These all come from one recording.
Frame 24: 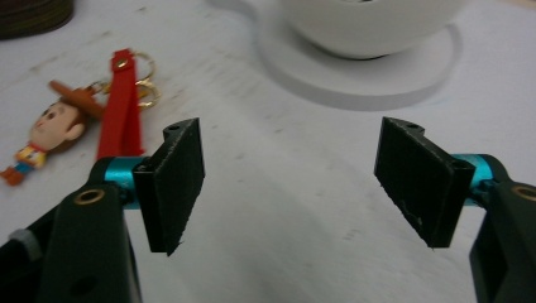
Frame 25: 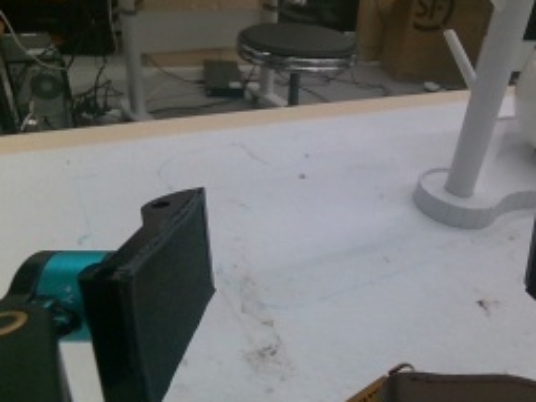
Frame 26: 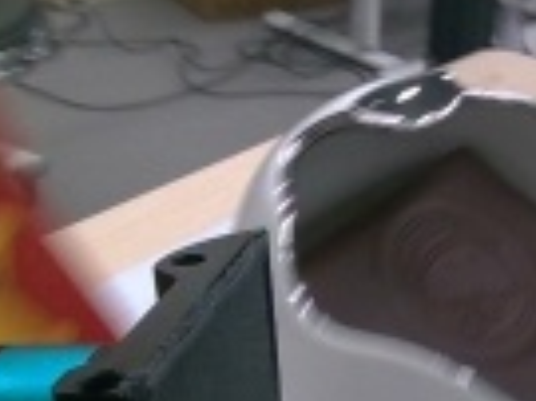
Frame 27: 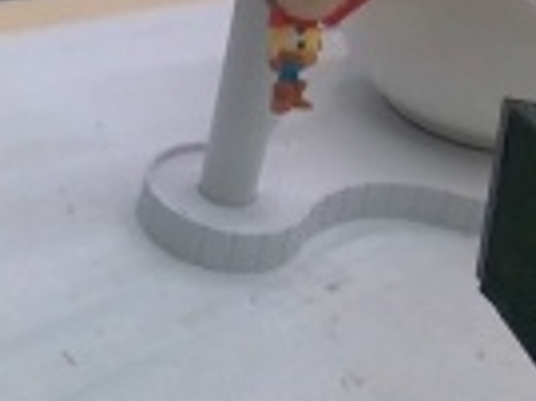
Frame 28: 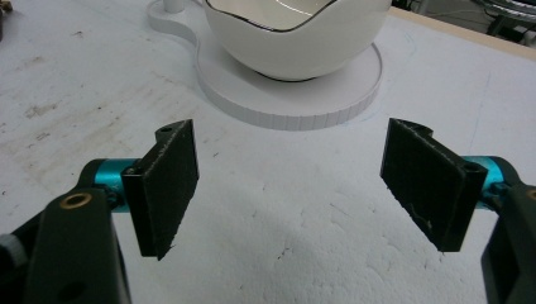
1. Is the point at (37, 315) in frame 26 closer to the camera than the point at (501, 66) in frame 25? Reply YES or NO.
YES
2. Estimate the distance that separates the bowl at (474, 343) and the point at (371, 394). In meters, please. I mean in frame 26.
about 0.062 m
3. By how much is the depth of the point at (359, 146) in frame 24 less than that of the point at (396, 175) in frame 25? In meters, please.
0.168 m
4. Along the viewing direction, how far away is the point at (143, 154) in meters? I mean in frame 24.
about 0.177 m
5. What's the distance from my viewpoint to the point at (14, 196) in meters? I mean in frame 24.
about 0.163 m
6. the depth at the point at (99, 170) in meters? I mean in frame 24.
about 0.083 m
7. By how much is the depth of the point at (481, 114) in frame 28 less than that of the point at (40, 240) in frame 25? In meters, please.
0.037 m
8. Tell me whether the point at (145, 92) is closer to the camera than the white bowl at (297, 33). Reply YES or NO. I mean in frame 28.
NO
